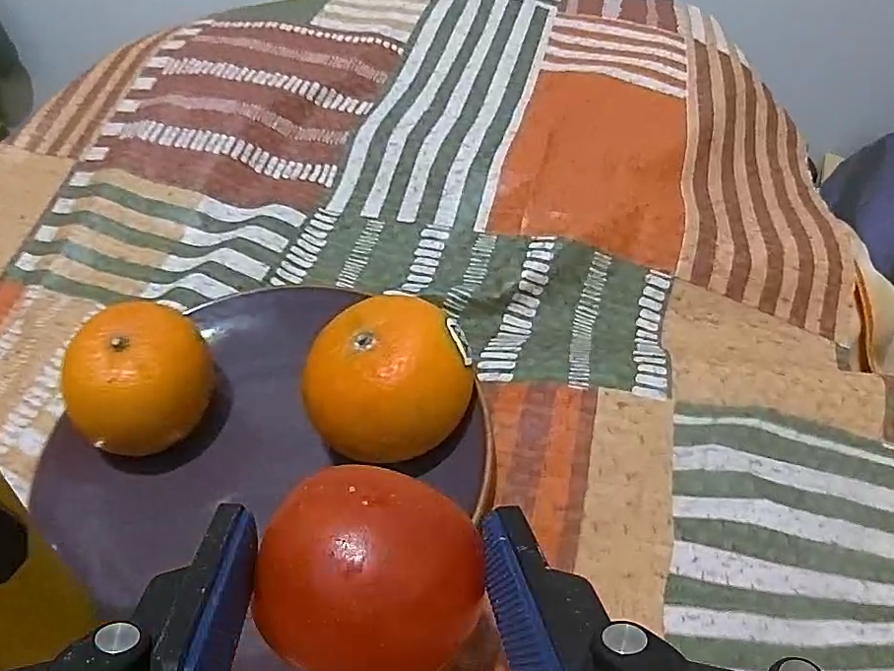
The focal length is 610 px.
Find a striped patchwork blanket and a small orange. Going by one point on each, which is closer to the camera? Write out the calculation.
Striped patchwork blanket: at (576, 168), depth ≈ 33.9 cm
Small orange: at (390, 377), depth ≈ 20.7 cm
Depths: 20.7 < 33.9
Answer: small orange
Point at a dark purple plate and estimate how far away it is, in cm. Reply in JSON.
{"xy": [127, 520], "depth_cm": 23.5}
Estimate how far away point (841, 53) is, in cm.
84.0
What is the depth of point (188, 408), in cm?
24.0
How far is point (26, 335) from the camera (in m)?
0.327
